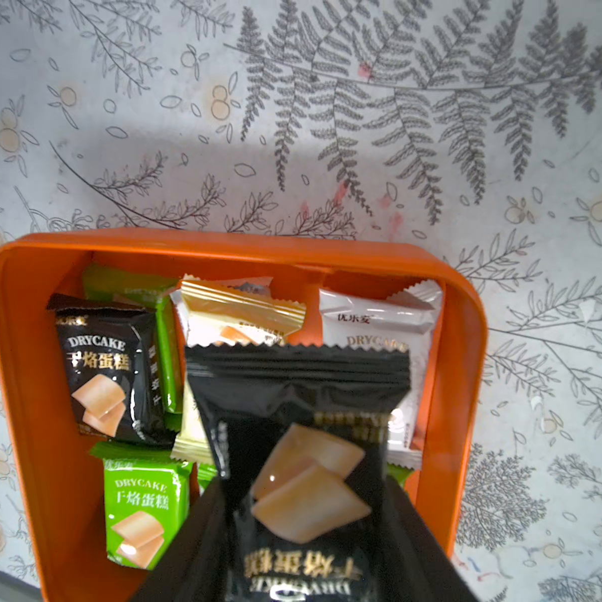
If the black packet near (108,333) shifted slightly left in the frame, would the horizontal distance between the black packet near (108,333) and the white packet near (395,322) shrink?
[1] yes
[2] no
[2] no
Trimming the picture from its right side, which would disappear sooner: the white packet near (395,322) or the black packet near (108,333)?
[1] the white packet
[2] the black packet
[1] the white packet
